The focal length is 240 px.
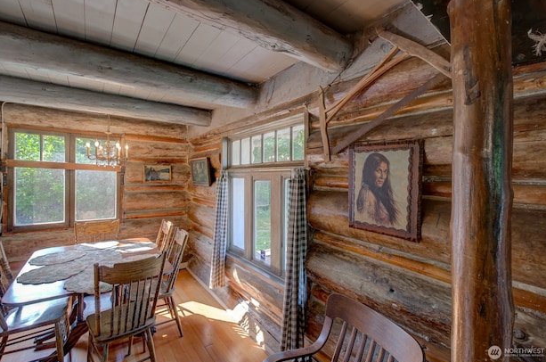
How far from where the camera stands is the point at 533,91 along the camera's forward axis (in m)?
1.14

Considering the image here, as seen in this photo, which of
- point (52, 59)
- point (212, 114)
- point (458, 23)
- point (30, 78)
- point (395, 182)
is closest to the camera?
point (458, 23)

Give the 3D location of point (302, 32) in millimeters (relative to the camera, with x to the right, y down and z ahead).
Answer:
(185, -944, 1539)

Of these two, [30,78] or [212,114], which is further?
[212,114]

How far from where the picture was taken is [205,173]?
420 centimetres

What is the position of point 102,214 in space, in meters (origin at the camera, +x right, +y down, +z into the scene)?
(-3.02, 0.59, 4.25)

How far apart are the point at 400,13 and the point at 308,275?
81.4 inches

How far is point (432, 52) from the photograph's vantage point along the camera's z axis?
1.27m

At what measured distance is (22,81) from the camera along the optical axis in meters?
2.68

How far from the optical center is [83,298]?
8.75 feet

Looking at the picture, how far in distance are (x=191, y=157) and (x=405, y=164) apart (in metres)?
4.24

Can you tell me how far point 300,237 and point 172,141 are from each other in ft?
12.2

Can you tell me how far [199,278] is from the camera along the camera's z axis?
14.1 feet

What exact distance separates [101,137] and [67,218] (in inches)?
57.0

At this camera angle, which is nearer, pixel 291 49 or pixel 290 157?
pixel 291 49

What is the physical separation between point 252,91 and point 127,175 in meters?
3.06

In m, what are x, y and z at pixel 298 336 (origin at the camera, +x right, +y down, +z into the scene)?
(0.22, 1.35, 2.13)

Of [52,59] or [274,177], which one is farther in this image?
[274,177]

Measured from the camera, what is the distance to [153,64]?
2241mm

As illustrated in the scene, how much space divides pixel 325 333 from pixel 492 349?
2.74ft

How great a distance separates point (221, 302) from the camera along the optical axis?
360 centimetres

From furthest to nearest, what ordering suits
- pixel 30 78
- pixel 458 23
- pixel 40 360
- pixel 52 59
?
1. pixel 30 78
2. pixel 40 360
3. pixel 52 59
4. pixel 458 23

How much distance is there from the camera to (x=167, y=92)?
7.95ft
